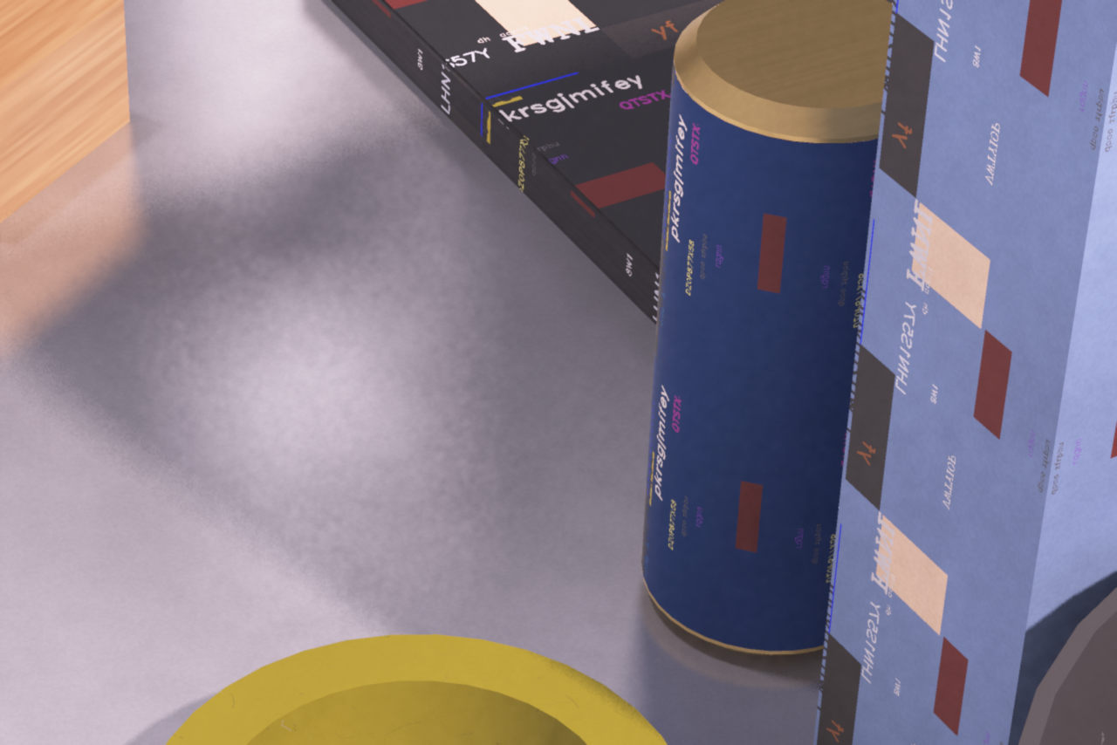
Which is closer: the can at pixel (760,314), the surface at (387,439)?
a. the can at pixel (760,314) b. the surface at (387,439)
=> a
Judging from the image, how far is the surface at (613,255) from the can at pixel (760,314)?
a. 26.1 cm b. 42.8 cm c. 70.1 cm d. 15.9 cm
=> d
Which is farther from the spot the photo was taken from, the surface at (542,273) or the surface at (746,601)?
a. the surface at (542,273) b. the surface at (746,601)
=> a
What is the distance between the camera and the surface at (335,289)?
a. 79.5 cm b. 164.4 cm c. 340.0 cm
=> a
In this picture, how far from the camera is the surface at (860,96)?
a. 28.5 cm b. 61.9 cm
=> b
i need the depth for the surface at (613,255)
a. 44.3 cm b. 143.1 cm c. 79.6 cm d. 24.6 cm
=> c
